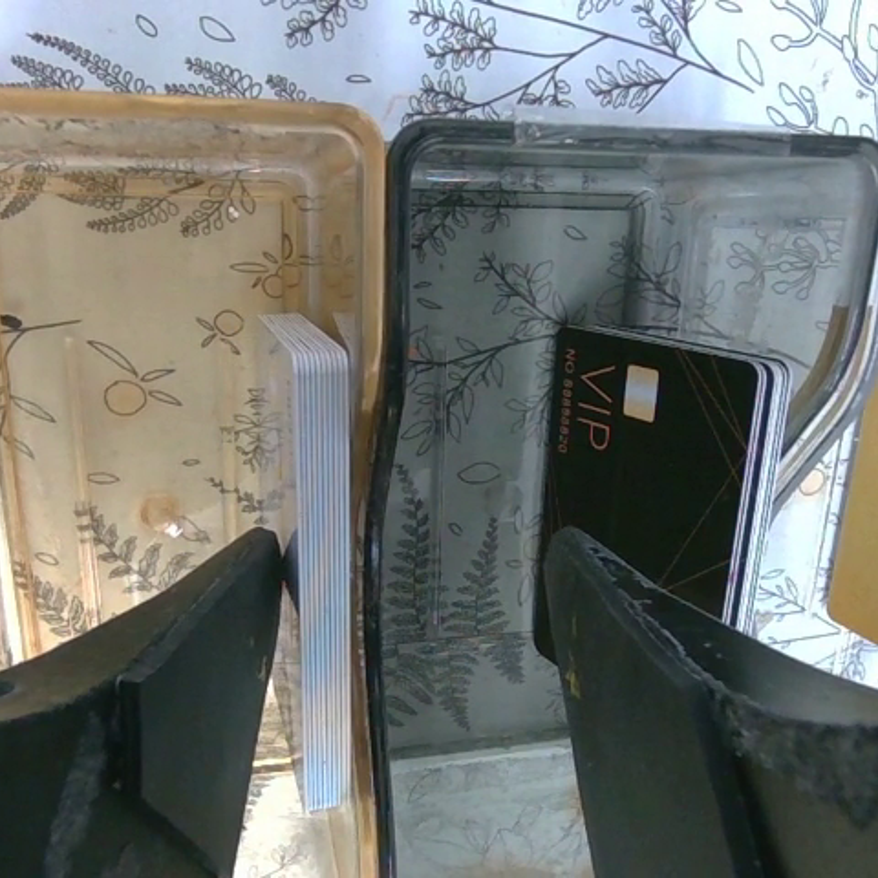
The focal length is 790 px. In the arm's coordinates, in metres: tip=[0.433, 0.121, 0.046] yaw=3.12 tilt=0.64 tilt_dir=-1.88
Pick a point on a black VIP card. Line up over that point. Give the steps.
Black VIP card: pixel (659, 401)
Where the gripper would land: (380, 482)
Error right in the picture ≈ 0.054 m
Error up in the picture ≈ 0.023 m
Picture right, in the arm's axes = (cos(yaw), sin(yaw)) = (cos(3.12), sin(3.12)) = (-1.000, 0.022)
Picture up, in the arm's axes = (-sin(yaw), cos(yaw)) = (-0.022, -1.000)
Move = error right × picture right + error up × picture up = 0.054 × (-1.000, 0.022) + 0.023 × (-0.022, -1.000) = (-0.055, -0.022) m
Target = tip + move = (0.433, 0.121) + (-0.055, -0.022) = (0.378, 0.099) m
Distance to move = √((-0.055)² + (-0.022)²) = 0.059 m
Lined up before moving (within 0.02 m)? 0.059 ≥ 0.02, so no
